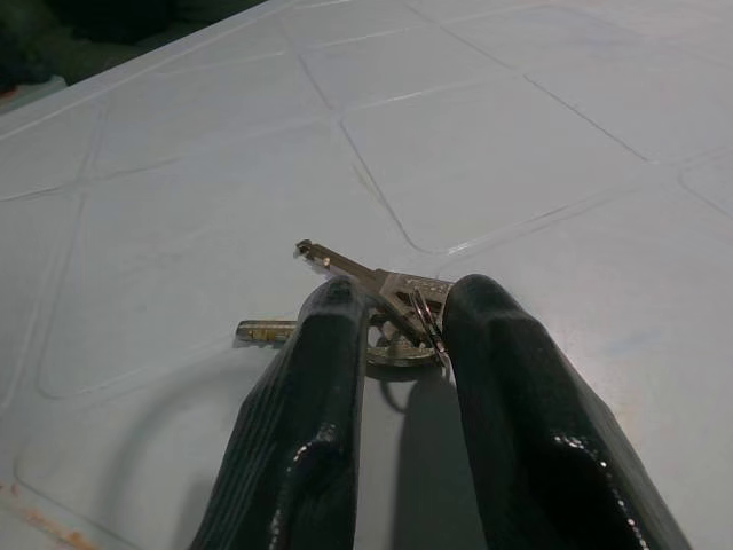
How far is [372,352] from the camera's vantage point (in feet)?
0.410

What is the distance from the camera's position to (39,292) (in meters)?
0.145

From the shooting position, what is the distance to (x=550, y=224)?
0.511 feet

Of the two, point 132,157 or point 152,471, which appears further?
point 132,157

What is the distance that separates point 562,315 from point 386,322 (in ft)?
0.164

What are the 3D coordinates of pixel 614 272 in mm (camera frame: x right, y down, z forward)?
(74, 0, 137)

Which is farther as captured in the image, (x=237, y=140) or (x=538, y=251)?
(x=237, y=140)

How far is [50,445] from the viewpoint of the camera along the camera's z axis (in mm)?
106

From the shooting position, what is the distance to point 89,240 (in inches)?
6.46

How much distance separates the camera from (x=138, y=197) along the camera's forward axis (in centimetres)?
18.4

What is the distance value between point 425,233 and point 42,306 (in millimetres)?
121

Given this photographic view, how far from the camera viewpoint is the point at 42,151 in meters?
0.217

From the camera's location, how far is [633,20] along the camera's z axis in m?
0.339

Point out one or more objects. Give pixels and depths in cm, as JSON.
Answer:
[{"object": "keys", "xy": [380, 303], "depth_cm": 13.7}]

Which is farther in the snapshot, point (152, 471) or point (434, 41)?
point (434, 41)

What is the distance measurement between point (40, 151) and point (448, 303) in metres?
0.215

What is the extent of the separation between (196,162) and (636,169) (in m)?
0.183

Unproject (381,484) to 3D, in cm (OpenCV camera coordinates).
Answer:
(0.3, 4.3, 9.5)
